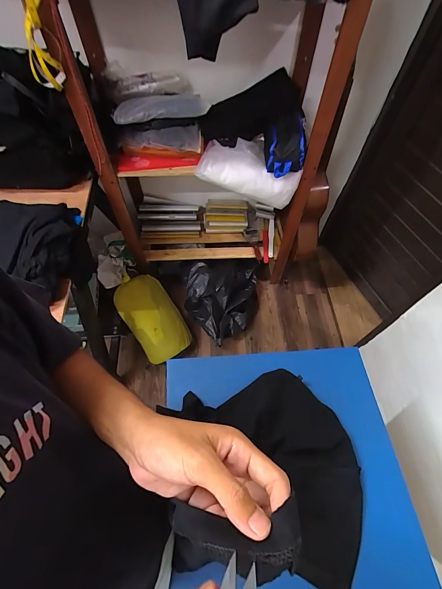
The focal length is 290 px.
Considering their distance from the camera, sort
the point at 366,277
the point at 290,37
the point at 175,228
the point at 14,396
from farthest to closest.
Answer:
1. the point at 366,277
2. the point at 175,228
3. the point at 290,37
4. the point at 14,396

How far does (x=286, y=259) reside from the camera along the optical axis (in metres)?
1.569

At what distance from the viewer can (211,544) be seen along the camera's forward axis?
0.188 metres

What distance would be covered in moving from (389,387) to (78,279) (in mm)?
1280

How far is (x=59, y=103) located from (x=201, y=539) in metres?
1.045

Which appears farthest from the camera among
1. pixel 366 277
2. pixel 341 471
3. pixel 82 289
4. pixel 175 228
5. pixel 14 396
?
pixel 366 277

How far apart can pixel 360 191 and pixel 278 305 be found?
761mm

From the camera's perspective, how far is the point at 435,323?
97.7 cm

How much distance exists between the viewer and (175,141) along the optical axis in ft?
3.337

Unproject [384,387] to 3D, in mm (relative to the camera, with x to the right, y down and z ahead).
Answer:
(697, 398, 1253)

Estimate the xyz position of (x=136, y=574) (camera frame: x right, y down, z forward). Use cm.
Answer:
(-9.7, 32.1, 33.5)

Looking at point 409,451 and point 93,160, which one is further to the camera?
point 409,451

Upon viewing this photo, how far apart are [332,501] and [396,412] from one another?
79.2cm

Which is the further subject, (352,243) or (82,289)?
(352,243)

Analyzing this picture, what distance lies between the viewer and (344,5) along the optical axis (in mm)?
719

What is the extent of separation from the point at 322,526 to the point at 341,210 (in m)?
1.605

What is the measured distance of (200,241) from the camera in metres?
1.604

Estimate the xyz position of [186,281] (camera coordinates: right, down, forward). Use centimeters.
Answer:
(-17.8, -6.9, 153.7)

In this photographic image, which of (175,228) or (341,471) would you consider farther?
(175,228)

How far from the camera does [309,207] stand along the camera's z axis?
1358mm

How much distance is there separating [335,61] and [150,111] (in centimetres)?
58.7

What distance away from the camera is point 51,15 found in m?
0.660

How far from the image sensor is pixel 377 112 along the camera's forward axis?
4.163 ft
